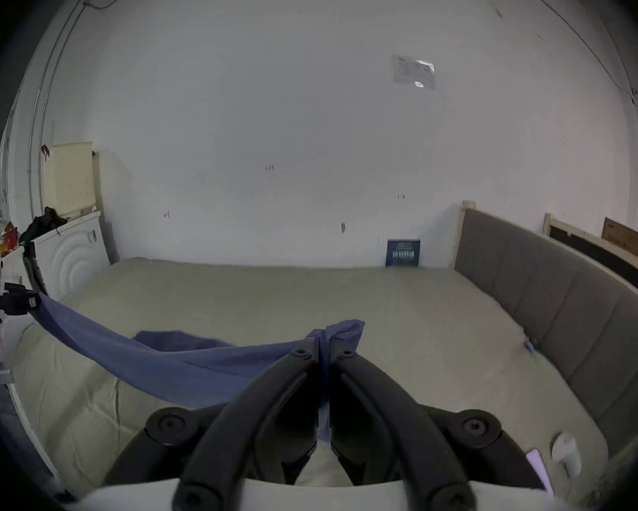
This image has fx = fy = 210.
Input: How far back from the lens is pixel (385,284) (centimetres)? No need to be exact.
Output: Its depth is about 83cm.
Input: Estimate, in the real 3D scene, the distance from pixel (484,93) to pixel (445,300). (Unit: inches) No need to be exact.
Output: Approximately 43in.
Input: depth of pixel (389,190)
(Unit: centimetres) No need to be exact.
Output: It's roughly 91cm from the lens.
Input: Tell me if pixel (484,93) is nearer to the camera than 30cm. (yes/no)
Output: No
